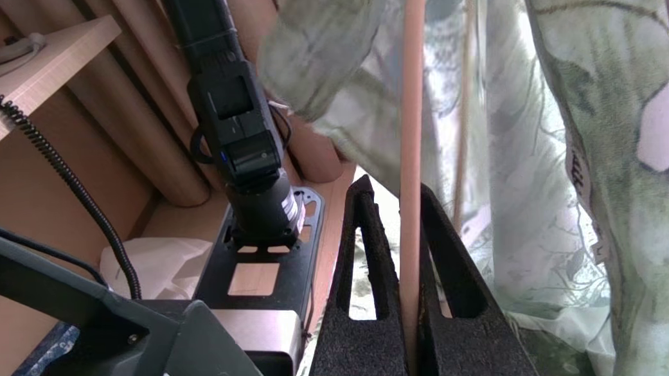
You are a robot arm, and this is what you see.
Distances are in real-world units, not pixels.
Any idea how far the spot at pixel (209, 322) is from the spot at pixel (189, 319)?
2.4 cm
How far into the scene is the spot at pixel (78, 45), counting from the camera?
110.2 cm
Estimate the distance between the camera and the spot at pixel (142, 71).
143.4 cm
Checking: how far is the spot at pixel (219, 103) from my camera right now?
45.4 cm
Work out how far the spot at pixel (142, 71) is from the spot at pixel (213, 189).
56.8 cm
Camera-to-spot at pixel (209, 322) range?
27.1 cm
What's the camera's distance to the spot at pixel (213, 189)?
182.4 cm
